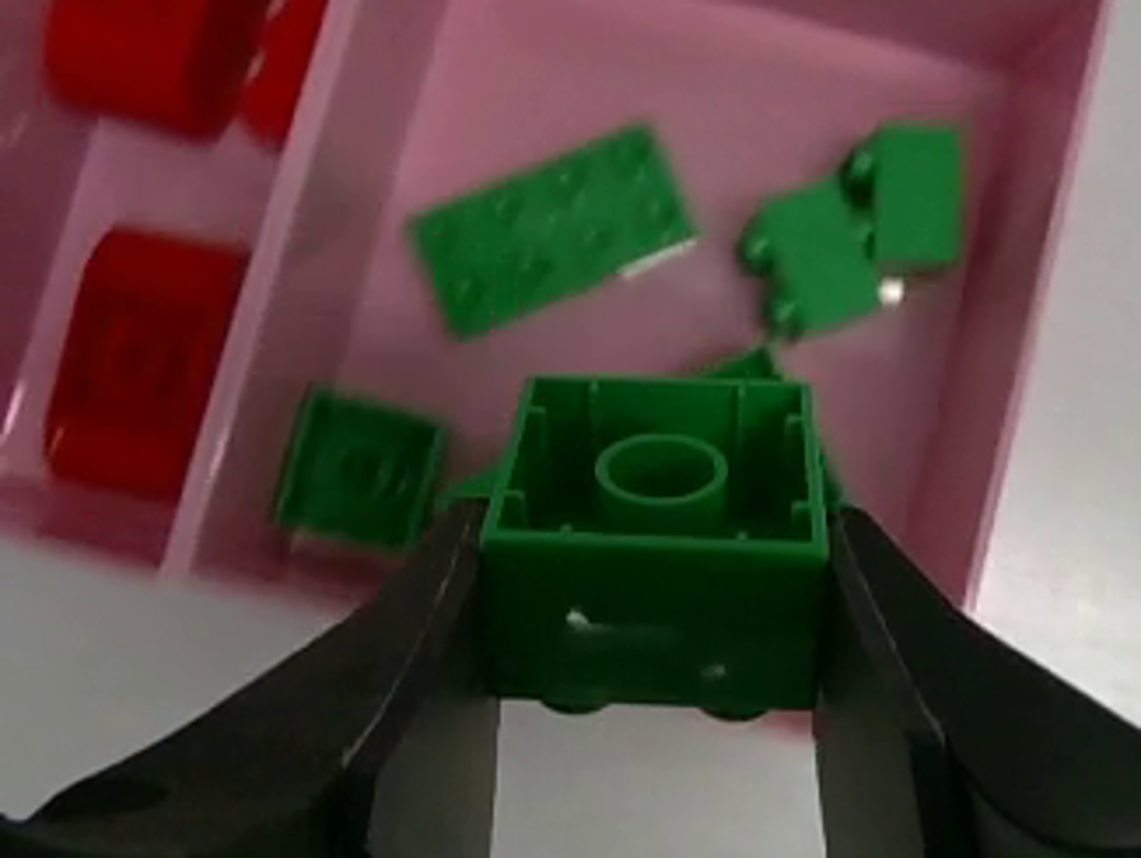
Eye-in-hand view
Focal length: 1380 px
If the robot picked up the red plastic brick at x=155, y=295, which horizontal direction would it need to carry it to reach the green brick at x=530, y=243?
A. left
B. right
B
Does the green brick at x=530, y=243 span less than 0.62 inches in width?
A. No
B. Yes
A
